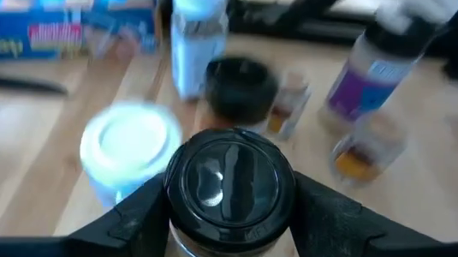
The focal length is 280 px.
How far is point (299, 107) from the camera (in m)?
0.244
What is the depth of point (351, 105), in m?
0.253
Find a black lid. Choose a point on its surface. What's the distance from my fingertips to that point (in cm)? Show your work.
Where the fingertips would meet: pixel (226, 185), depth ≈ 11.0 cm
Black lid: pixel (229, 182), depth ≈ 9.2 cm
Forward = object depth - fingertip depth = 9.2 - 11.0 = -1.8 cm
Right of the fingertips ≈ 0.0 cm
Down from the fingertips ≈ -0.4 cm
Distance = sqrt(forward^2 + right^2 + down^2) = sqrt((-1.8)^2 + 0.0^2 + (-0.4)^2) = 1.8 cm
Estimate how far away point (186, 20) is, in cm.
22.9
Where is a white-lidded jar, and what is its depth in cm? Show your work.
Pixel: (131, 141)
Edges: (86, 173), (170, 113)
Size in pixels = sqrt((170 - 86)^2 + (173 - 113)^2) = 103 px
Actual size ≈ 4.7 cm
Depth = focal length * actual size / size in pixels = 280 * 4.7 / 103 = 12.8 cm
